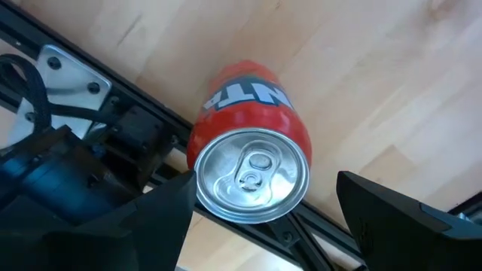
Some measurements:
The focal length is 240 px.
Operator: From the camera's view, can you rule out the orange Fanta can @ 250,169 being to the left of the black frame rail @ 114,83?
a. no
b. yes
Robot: b.
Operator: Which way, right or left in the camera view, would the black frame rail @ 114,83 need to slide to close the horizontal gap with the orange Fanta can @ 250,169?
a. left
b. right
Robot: b.
